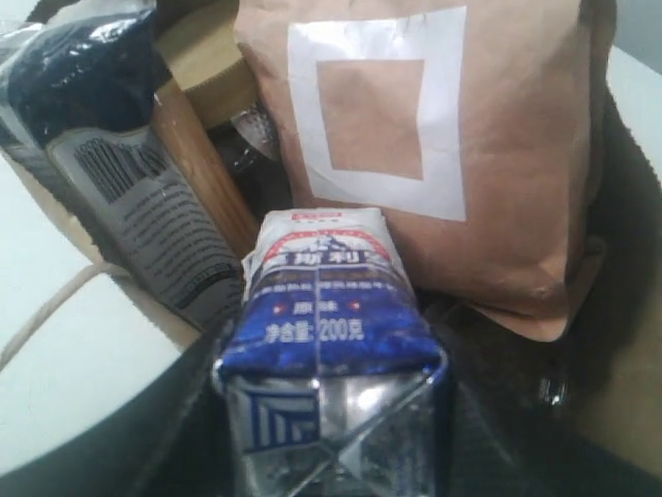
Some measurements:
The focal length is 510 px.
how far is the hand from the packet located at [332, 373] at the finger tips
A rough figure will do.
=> 3 centimeters
